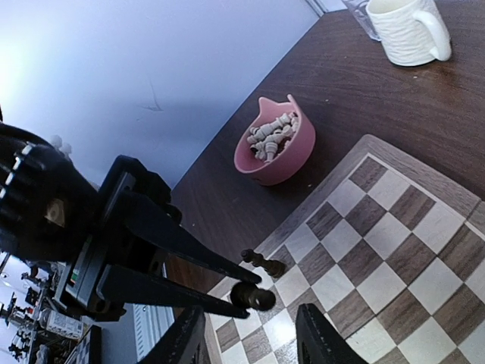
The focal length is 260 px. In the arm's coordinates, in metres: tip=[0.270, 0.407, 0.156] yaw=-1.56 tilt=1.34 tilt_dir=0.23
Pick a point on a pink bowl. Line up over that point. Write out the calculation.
Pink bowl: pixel (270, 174)
Where the gripper would land: (359, 341)
Offset right in the image ≈ -0.060 m
Offset up in the image ≈ 0.224 m
Image right, in the arm's axes = (cos(yaw), sin(yaw)) = (cos(-1.56), sin(-1.56)) = (0.011, -1.000)
Image up, in the arm's axes = (-sin(yaw), cos(yaw)) = (1.000, 0.011)
Move = offset right × image right + offset up × image up = -0.060 × (0.011, -1.000) + 0.224 × (1.000, 0.011) = (0.223, 0.062) m
New position = tip + move = (0.270, 0.407) + (0.223, 0.062) = (0.493, 0.469) m
Distance to move = √(0.223² + 0.062²) = 0.231 m
Already lined up (within 0.02 m)? 0.231 ≥ 0.02, so no
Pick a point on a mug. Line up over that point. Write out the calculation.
Mug: pixel (411, 29)
Where the gripper would land: (359, 341)
Offset right in the image ≈ 0.200 m
Offset up in the image ≈ 0.256 m
Image right, in the arm's axes = (cos(yaw), sin(yaw)) = (cos(-1.56), sin(-1.56)) = (0.011, -1.000)
Image up, in the arm's axes = (-sin(yaw), cos(yaw)) = (1.000, 0.011)
Move = offset right × image right + offset up × image up = 0.200 × (0.011, -1.000) + 0.256 × (1.000, 0.011) = (0.258, -0.197) m
New position = tip + move = (0.270, 0.407) + (0.258, -0.197) = (0.528, 0.210) m
Distance to move = √(0.258² + (-0.197)²) = 0.325 m
Already lined up (within 0.02 m)? 0.325 ≥ 0.02, so no
